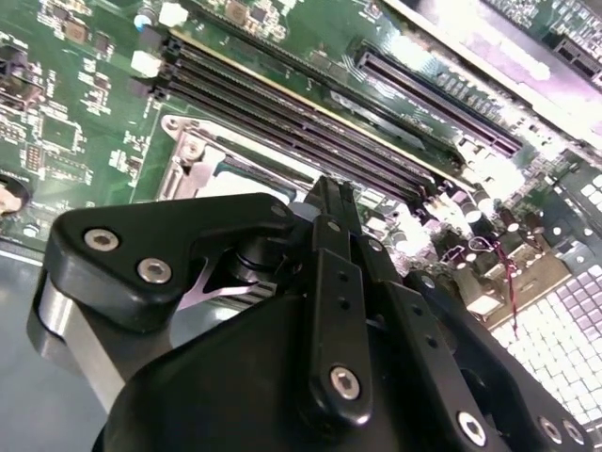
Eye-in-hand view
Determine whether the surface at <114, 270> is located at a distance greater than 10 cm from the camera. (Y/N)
N
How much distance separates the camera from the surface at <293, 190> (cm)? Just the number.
19.0
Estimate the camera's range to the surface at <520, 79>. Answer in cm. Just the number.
9.1
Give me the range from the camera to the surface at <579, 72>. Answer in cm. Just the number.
9.2
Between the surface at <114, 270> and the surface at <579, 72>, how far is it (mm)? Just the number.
116
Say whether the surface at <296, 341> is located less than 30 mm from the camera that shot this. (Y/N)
N
